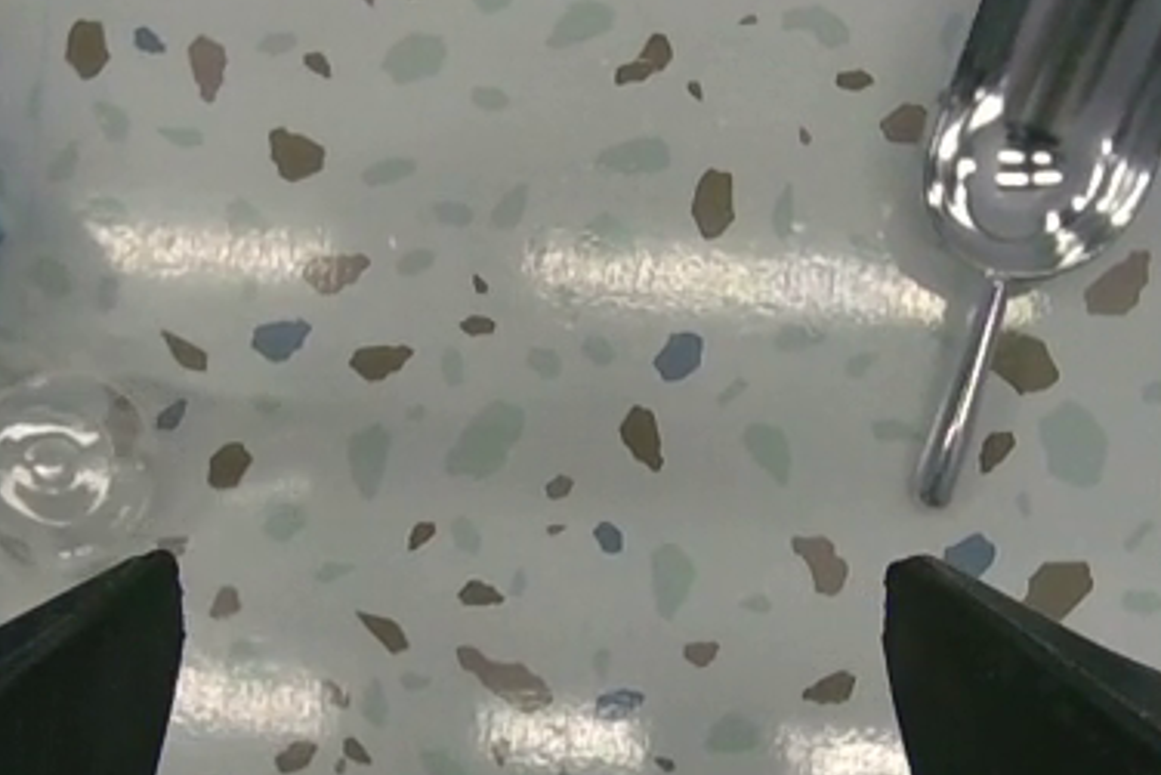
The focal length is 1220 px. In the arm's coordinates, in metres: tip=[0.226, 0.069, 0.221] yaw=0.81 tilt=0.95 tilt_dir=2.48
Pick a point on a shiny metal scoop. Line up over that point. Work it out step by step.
Shiny metal scoop: at (1072, 20)
Where the gripper would land: (639, 549)
Error right in the image ~ 0.110 m
Error up in the image ~ 0.130 m
Image right, in the arm's axes = (cos(yaw), sin(yaw)) = (cos(0.81), sin(0.81)) = (0.689, 0.724)
Image up, in the arm's axes = (-sin(yaw), cos(yaw)) = (-0.724, 0.689)
Move = error right * image right + error up * image up = 0.110 * (0.689, 0.724) + 0.130 * (-0.724, 0.689) = (-0.018, 0.169) m
Target = tip + move = (0.226, 0.069) + (-0.018, 0.169) = (0.208, 0.238) m
Length of the move = sqrt((-0.018)**2 + 0.169**2) = 0.170 m
Lined up to begin with (within 0.02 m)? 0.170 >= 0.02, so no
